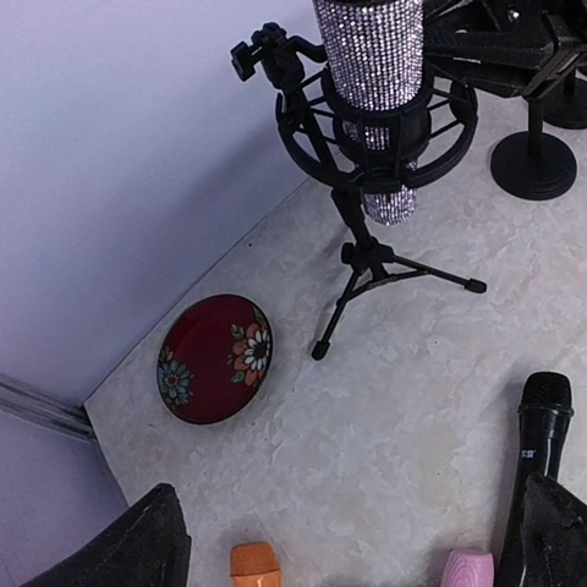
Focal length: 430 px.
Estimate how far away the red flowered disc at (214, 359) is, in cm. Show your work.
Physical span ~ 15.8 cm
Opposite edges: (184, 420), (245, 298)
Span in pixels = sqrt((245 - 184)**2 + (420 - 298)**2) = 136 px
Distance = focal length * physical span / span in pixels = 430 * 15.8 / 136 = 50.0 cm
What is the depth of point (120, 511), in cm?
46.3
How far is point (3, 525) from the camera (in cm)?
28.0
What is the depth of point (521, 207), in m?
0.47
